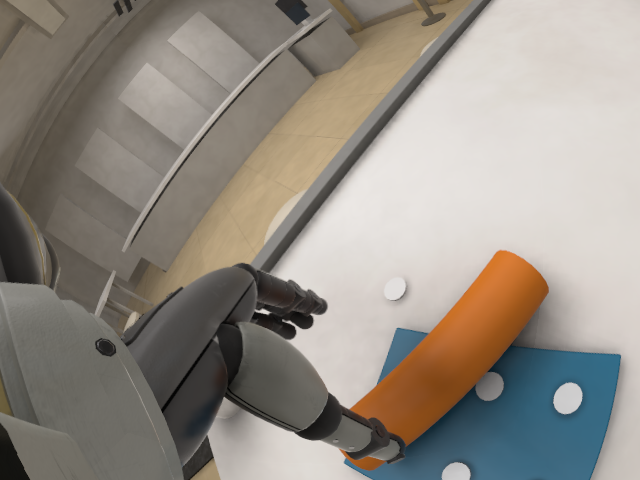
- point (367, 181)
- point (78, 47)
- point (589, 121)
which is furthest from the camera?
point (78, 47)

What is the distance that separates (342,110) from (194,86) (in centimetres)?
389.1

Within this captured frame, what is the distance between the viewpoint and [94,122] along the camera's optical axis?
4.03m

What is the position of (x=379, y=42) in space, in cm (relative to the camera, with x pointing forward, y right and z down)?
(324.1, 82.8, -274.7)

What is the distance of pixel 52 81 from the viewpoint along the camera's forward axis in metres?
2.61

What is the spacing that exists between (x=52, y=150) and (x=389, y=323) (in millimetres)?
6726

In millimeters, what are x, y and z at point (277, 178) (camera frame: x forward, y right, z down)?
(2780, -425, -615)

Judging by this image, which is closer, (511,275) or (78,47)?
(511,275)

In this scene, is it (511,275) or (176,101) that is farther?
(176,101)

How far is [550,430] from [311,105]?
12.507 feet

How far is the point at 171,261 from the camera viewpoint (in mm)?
4029

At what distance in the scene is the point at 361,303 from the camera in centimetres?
30.7

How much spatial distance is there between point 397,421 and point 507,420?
83 mm

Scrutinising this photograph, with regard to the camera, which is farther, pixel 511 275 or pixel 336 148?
pixel 336 148

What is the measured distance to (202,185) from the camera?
3872mm

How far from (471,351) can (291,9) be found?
15.074 feet

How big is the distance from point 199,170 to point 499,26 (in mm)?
4027

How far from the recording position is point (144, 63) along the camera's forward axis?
408.0 cm

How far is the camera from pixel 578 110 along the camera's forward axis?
0.693ft

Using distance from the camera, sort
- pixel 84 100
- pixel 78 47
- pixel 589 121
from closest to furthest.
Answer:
pixel 589 121, pixel 78 47, pixel 84 100

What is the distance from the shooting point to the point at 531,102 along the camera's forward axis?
268mm

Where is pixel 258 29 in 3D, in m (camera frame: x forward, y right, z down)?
(4.815, -1.310, -4.485)

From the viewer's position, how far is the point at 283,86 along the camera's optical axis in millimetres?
3858
